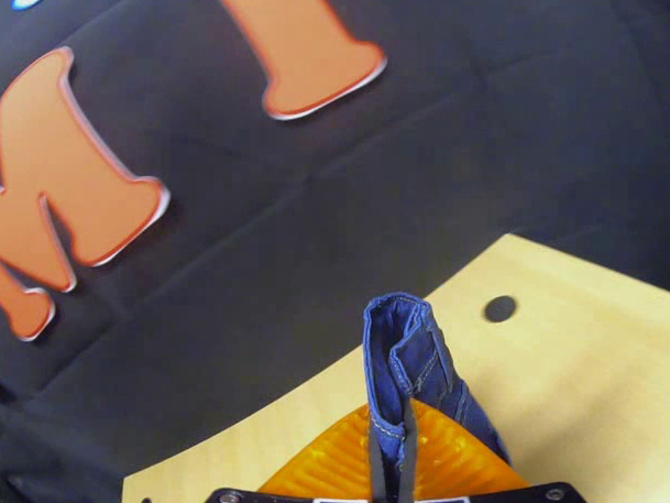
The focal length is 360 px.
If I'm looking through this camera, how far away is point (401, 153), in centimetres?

46.5 cm

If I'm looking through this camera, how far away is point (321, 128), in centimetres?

42.0 cm

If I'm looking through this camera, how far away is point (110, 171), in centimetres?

35.6 cm

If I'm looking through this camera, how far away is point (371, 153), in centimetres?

45.3 cm

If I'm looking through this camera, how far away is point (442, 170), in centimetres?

49.6 cm

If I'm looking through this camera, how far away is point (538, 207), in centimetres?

58.1 cm

